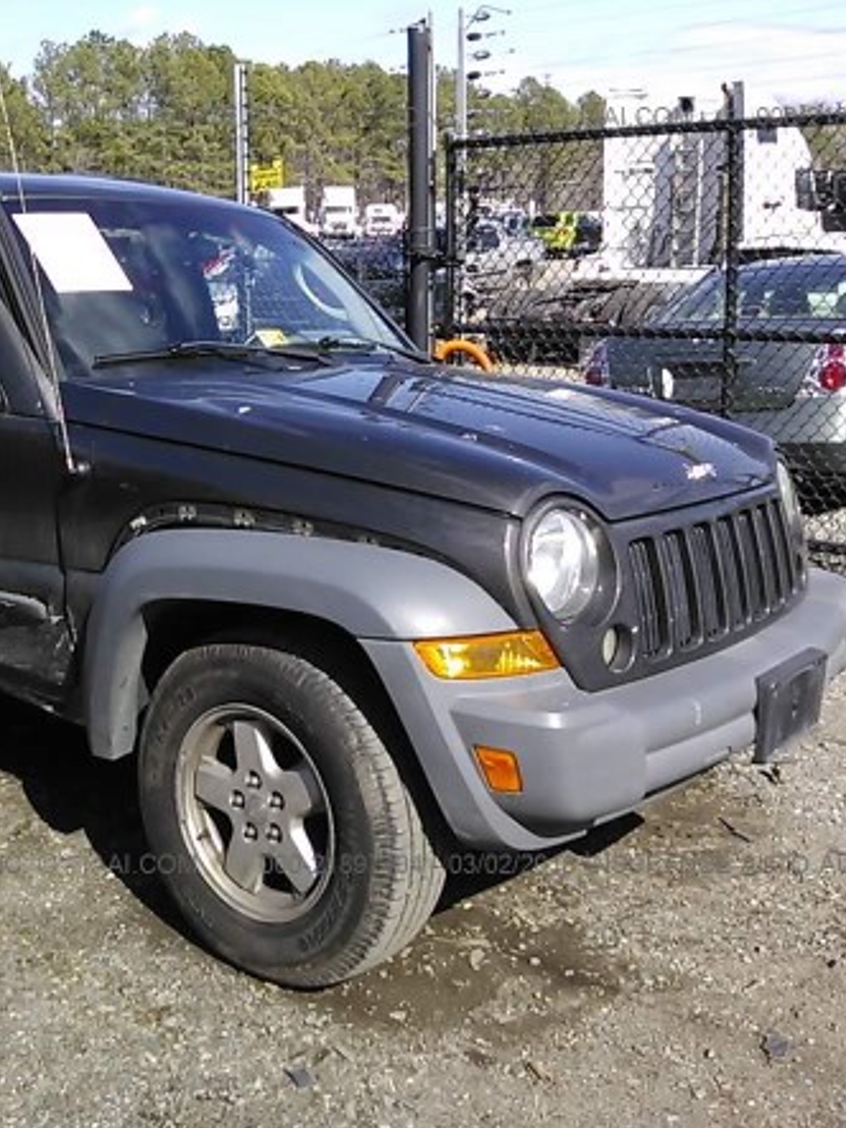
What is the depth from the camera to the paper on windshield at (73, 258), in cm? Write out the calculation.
Edges: (13, 215), (133, 288)
Physical size across the view ≈ 39.2 cm
Apparent size = √((133 − 13)² + (288 − 215)²) = 140 px
Focal length ≈ 1380 px
Distance from the camera = focal length × physical size / apparent size = 1380 × 39.2 / 140 = 386.4 cm
